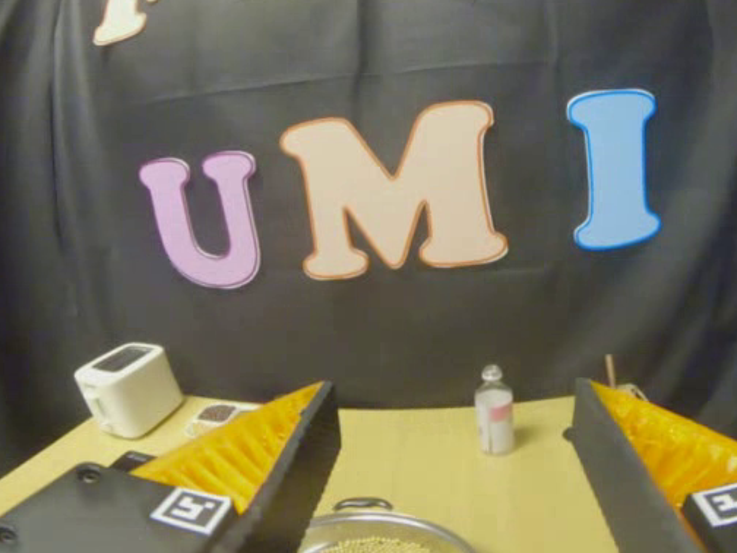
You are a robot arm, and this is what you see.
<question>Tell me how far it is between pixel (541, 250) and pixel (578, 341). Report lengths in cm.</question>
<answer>23.4</answer>
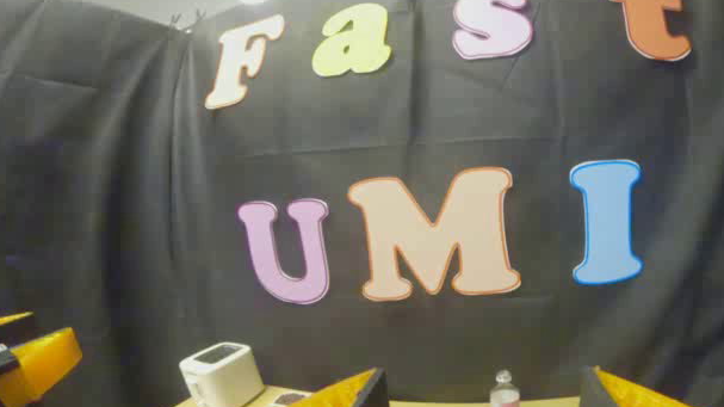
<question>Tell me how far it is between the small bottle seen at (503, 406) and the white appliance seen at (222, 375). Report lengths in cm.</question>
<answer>71.0</answer>
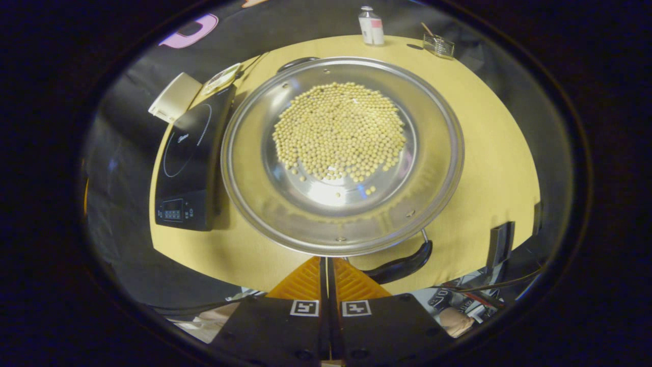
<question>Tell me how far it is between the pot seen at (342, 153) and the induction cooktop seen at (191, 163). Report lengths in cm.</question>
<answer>26.4</answer>
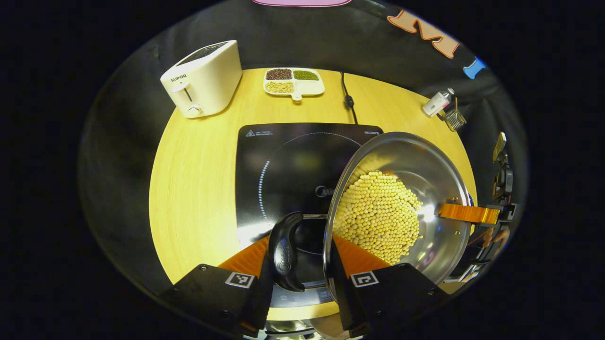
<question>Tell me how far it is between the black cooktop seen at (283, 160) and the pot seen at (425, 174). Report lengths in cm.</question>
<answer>23.0</answer>
